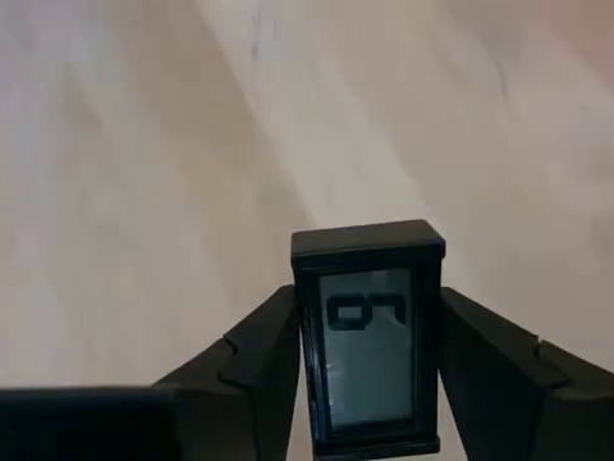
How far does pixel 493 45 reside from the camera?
18.8 cm

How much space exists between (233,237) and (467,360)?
0.408ft

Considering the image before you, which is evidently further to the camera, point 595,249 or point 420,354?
point 595,249

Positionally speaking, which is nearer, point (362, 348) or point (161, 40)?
point (362, 348)

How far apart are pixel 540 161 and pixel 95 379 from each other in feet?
0.680

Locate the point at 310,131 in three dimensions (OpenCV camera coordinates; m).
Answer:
(0.002, -0.046, 0.193)

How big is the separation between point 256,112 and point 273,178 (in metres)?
0.037

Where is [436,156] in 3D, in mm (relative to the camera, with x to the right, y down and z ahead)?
(56, -32, 177)

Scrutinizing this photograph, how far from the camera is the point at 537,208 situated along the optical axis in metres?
0.162

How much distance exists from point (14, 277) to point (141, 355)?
0.255 ft

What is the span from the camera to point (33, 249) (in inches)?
7.98

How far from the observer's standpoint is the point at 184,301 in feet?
0.590

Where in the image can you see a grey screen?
(367, 336)

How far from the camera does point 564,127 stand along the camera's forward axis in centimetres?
17.0

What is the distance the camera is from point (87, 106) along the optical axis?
22.3 centimetres

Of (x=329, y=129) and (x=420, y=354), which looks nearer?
(x=420, y=354)

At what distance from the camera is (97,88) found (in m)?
0.225

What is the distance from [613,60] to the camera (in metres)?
0.175
